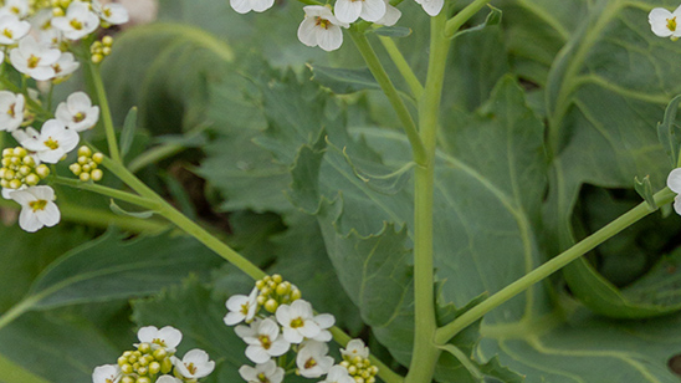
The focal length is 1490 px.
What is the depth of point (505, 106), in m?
0.719
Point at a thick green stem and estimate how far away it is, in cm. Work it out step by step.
Location: (551, 267)
Endpoints: (436, 337), (670, 194)
Size in the image = sqrt((670 - 436)^2 + (337 - 194)^2) = 274 px
Physical size ≈ 10.0 cm
Distance from the camera = focal length * physical size / size in the image = 1490 * 10.0 / 274 = 54.4 cm
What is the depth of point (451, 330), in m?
0.560
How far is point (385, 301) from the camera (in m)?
0.604
